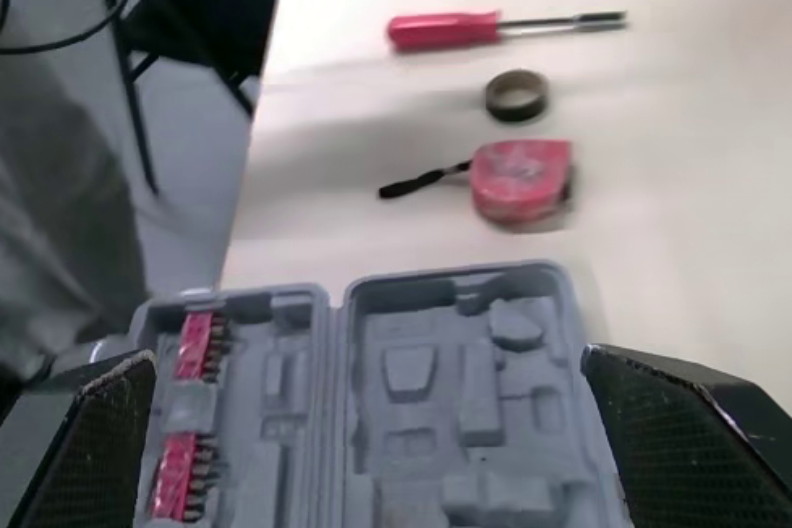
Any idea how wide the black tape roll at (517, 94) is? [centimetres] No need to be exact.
4 centimetres
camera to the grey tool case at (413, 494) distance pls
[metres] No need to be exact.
0.29 metres
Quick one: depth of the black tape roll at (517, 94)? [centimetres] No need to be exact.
44 centimetres
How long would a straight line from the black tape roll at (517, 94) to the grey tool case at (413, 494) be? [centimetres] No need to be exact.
30 centimetres
